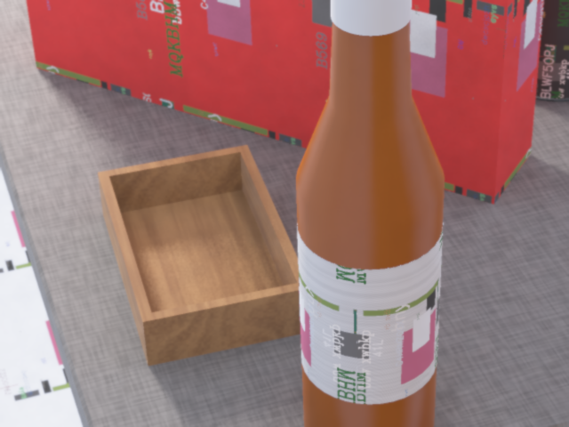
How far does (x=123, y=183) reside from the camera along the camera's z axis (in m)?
0.811

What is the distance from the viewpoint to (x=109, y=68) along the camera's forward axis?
2.991ft

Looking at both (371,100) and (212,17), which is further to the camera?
(212,17)

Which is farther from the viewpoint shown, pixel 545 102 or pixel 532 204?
pixel 545 102

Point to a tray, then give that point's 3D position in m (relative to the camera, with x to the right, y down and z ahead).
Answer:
(201,253), at (-0.043, 0.021, 0.793)

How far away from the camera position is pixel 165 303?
2.502 feet

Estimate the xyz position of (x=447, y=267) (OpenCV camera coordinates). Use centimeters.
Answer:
(8.4, 2.8, 78.3)

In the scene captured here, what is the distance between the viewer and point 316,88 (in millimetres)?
839

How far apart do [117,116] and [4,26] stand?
0.135m

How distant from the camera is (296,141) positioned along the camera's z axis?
0.869m

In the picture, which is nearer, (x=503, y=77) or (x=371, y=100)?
(x=371, y=100)

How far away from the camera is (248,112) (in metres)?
0.875

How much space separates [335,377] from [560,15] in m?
0.309

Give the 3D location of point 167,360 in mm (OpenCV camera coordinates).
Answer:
(-56, 71, 733)

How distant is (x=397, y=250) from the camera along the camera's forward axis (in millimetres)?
601

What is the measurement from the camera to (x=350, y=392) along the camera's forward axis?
2.129 feet

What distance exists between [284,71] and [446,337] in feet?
0.624

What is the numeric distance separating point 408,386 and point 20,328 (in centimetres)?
119.9
